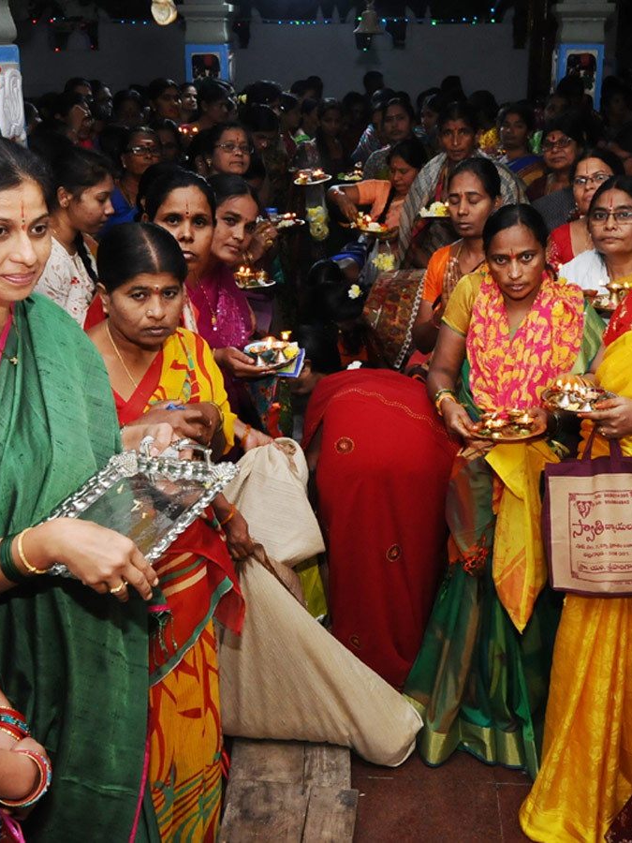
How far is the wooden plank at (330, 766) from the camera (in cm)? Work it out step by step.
Edge pixels: (304, 766), (350, 766)
Real size ≈ 15.3 cm
Size in the image = 350 − 304 = 46 px
Focal length ≈ 940 px
Distance from the camera = focal length × real size / size in the image = 940 × 15.3 / 46 = 312.7 cm
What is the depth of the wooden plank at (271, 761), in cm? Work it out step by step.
Edge pixels: (230, 759), (304, 763)
Real size ≈ 24.9 cm
Size in the image = √((304 − 230)² + (763 − 759)²) = 74 px
Distance from the camera = focal length × real size / size in the image = 940 × 24.9 / 74 = 316.3 cm
